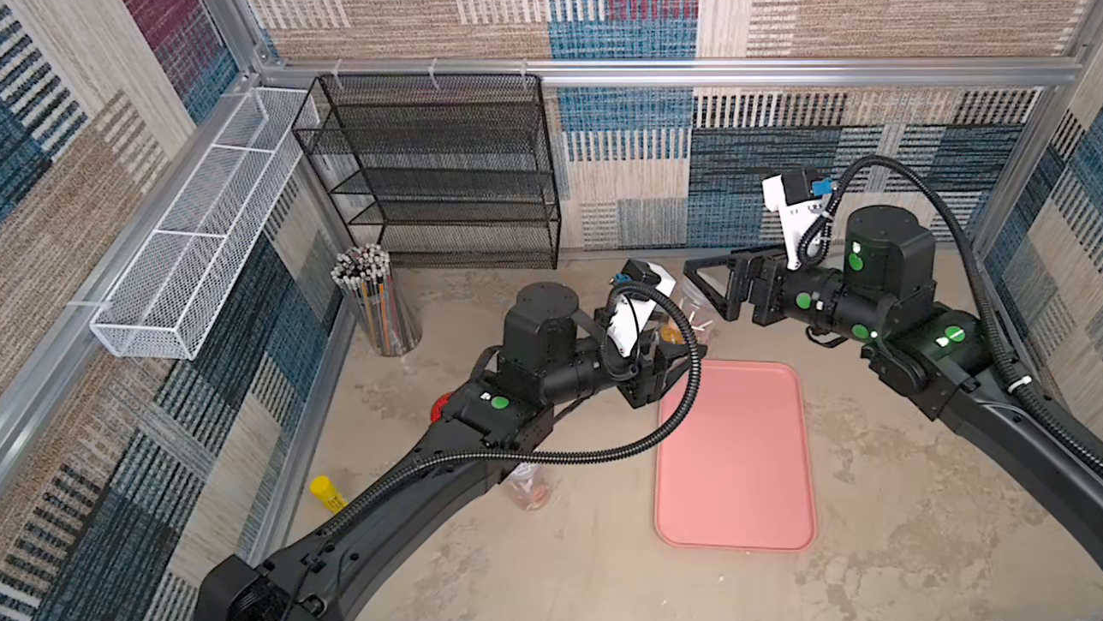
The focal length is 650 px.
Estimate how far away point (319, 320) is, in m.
1.149
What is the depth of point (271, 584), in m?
0.431
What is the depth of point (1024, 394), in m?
0.490
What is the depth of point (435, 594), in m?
0.849
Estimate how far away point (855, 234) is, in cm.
53.3
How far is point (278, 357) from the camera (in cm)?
101.2
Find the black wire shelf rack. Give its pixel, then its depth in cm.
(425, 170), 111.8 cm
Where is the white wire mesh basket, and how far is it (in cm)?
(167, 302), 71.6 cm
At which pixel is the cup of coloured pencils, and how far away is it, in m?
(396, 327), 1.047 m
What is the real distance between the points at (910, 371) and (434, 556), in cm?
67.7
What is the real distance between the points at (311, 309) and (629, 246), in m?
0.579
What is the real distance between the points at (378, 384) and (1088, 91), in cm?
118.5
